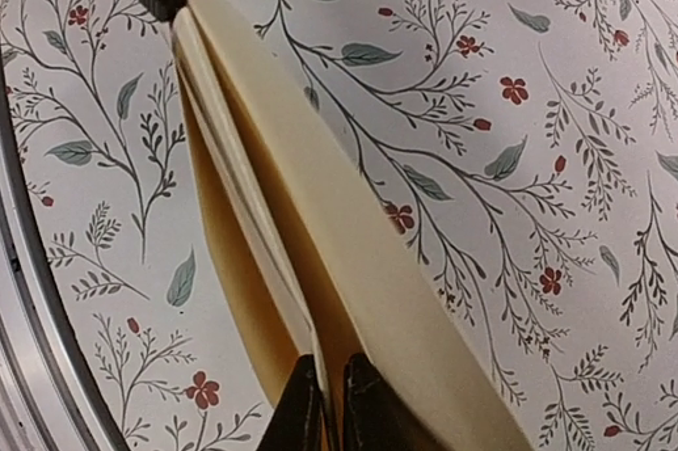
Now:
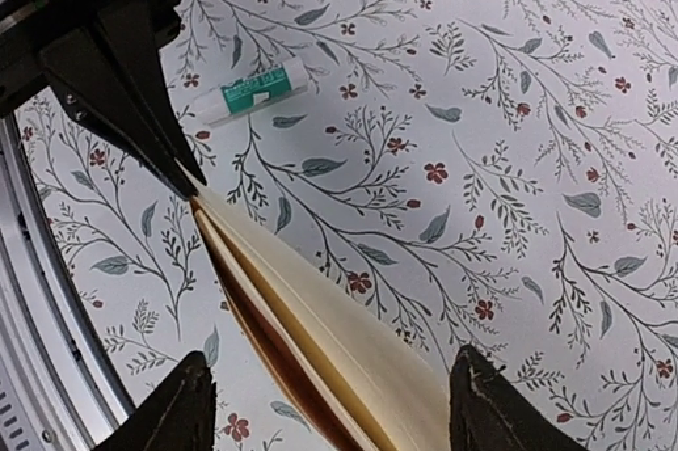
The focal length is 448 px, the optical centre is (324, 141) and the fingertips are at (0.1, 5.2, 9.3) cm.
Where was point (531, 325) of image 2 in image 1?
[601, 310]
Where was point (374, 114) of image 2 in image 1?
[443, 3]
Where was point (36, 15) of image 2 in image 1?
out of view
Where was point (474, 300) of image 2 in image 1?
[540, 266]
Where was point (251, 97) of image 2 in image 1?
out of view
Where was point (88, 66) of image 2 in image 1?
out of view
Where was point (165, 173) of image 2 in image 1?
out of view
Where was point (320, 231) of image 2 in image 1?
[355, 139]
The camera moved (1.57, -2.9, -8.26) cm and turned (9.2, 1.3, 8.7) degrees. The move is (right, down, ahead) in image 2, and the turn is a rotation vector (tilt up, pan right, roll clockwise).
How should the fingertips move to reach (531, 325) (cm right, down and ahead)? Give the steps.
Same point in image 1: (601, 310)
Lens distortion: too large to triangulate
Depth by eye ≈ 26.7 cm
Right of the camera ≈ 14.2 cm
Down from the camera ≈ 12.7 cm
Offset = (right, down, depth) - fingertips = (14.2, 12.7, 26.7) - (0.1, 5.2, 9.3) = (14.1, 7.5, 17.4) cm
Between the fingers? no
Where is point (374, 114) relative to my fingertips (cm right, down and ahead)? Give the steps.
Same point in image 1: (443, 3)
Lens distortion: too large to triangulate
Depth by eye ≈ 34.1 cm
Right of the camera = (x - centre x) × depth / focal length = (374 - 324) × 34.1 / 448 = 3.8 cm
Down from the camera = (y - centre y) × depth / focal length = (114 - 141) × 34.1 / 448 = -2.1 cm
Offset = (right, down, depth) - fingertips = (3.8, -2.1, 34.1) - (0.1, 5.2, 9.3) = (3.7, -7.3, 24.8) cm
Between the fingers? no
